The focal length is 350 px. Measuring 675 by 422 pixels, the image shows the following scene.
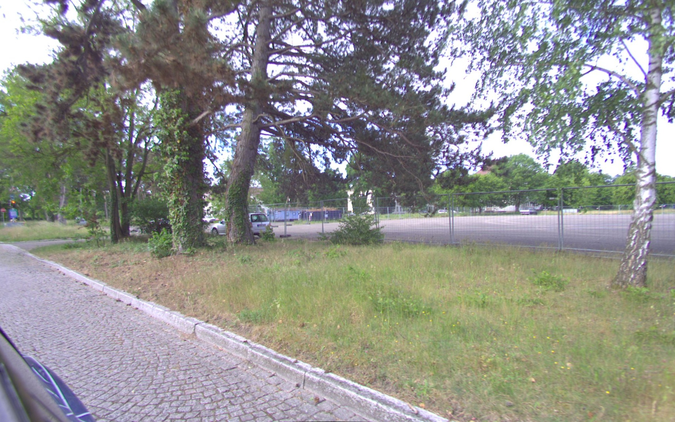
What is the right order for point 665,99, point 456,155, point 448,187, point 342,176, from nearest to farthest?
point 665,99 < point 456,155 < point 448,187 < point 342,176

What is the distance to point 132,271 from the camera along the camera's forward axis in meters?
8.19

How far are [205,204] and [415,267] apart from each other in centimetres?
621

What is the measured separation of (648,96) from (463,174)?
212 inches

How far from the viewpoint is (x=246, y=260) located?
8.52 meters

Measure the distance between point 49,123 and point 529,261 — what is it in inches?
491

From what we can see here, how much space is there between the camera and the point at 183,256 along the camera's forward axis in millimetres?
9224

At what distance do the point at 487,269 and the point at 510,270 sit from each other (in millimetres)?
440

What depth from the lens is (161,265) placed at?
8349 millimetres

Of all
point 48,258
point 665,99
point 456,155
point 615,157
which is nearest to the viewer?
point 665,99

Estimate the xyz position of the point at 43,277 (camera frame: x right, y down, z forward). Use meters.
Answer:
(-7.74, 1.75, 9.38)

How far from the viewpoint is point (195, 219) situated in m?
9.77

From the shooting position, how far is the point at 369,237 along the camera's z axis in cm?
1360

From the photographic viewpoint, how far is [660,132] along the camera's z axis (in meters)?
4.89

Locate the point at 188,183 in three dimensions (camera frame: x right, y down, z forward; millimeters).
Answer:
(-3950, -712, 9667)

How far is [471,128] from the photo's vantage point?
32.5ft

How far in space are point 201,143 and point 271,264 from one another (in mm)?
4454

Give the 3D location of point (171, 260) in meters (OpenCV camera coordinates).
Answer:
(-4.14, 1.26, 9.01)

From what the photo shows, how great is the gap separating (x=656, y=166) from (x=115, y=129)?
1432 cm

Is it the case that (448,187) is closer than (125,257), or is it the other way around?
(125,257)

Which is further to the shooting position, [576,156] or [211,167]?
[211,167]

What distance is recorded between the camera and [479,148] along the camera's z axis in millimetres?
9593

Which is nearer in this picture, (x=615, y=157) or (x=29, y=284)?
(x=615, y=157)
